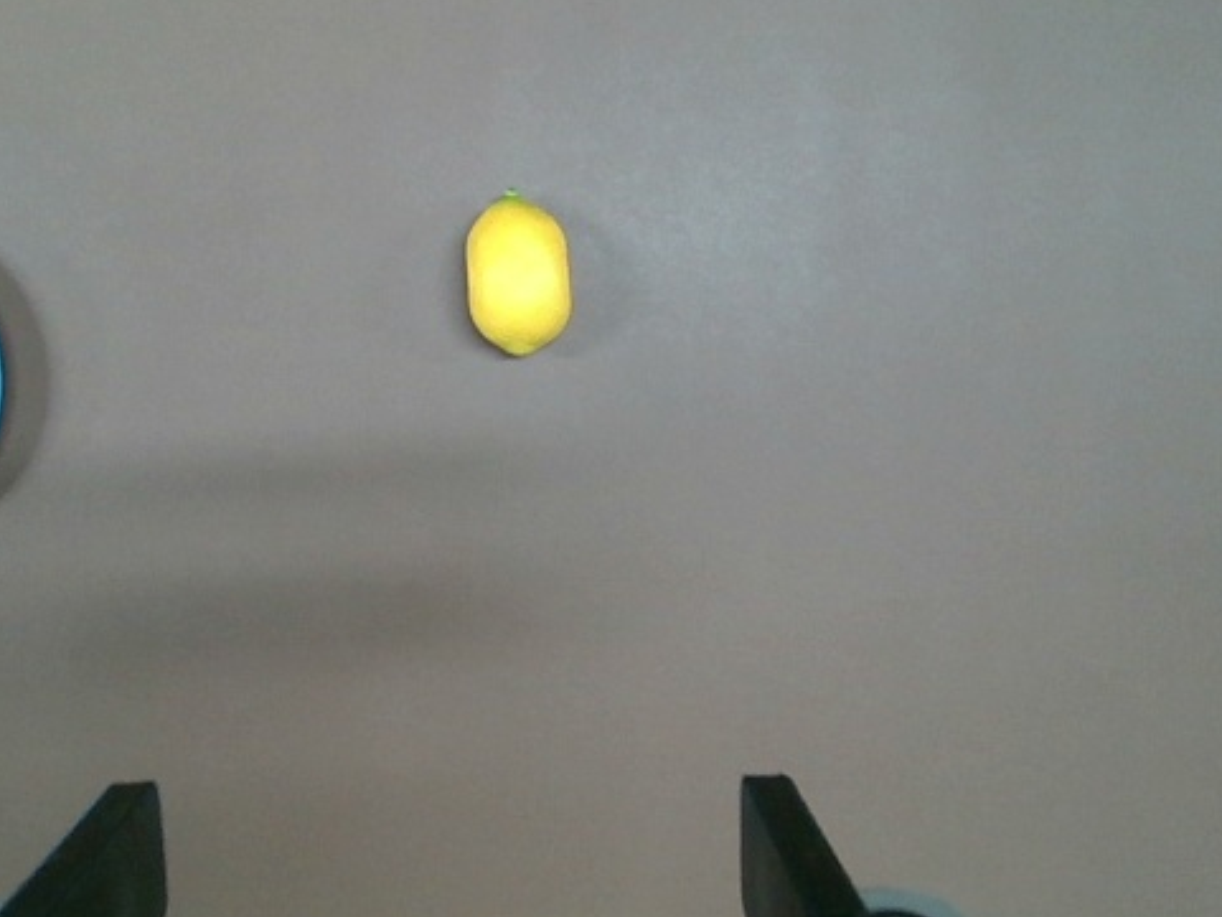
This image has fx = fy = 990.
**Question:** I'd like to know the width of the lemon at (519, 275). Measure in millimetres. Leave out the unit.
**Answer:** 58

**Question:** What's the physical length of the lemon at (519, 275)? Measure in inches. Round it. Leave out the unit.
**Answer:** 4

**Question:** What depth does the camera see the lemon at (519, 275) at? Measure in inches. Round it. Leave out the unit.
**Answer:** 21

